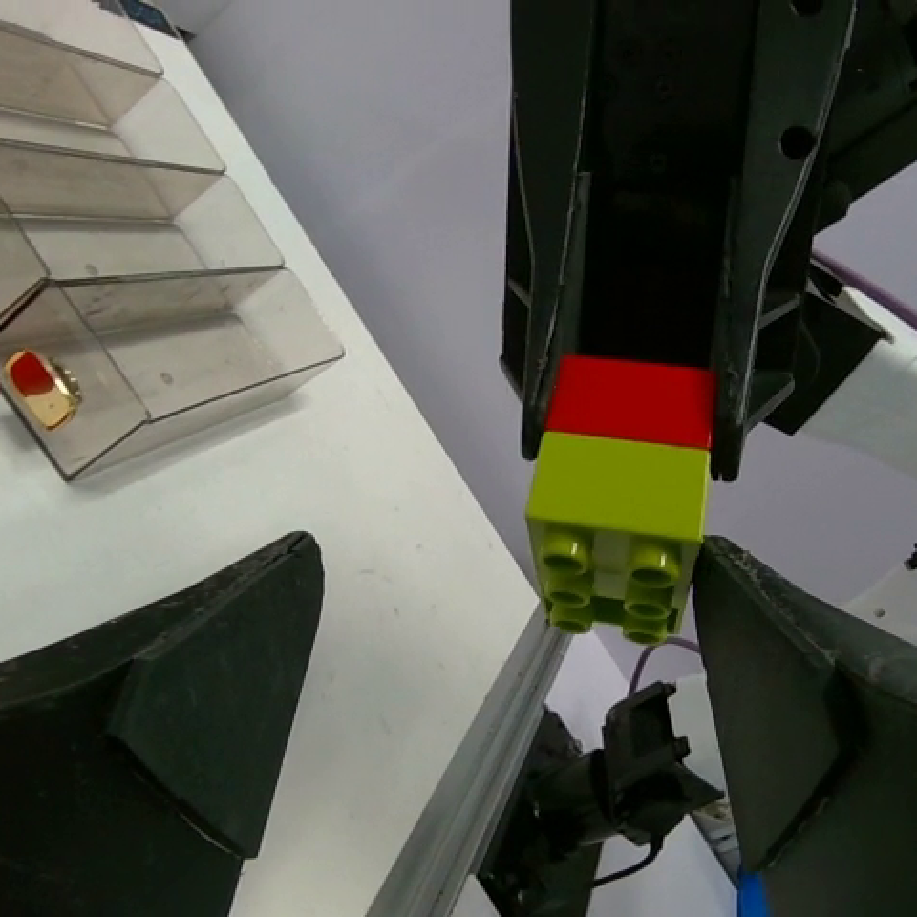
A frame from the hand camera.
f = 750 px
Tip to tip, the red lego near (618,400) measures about 0.031 meters.
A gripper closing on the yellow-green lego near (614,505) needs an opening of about 0.030 meters.
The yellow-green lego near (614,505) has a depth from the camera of 0.134 meters.
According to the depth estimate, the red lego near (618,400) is 0.145 meters from the camera.
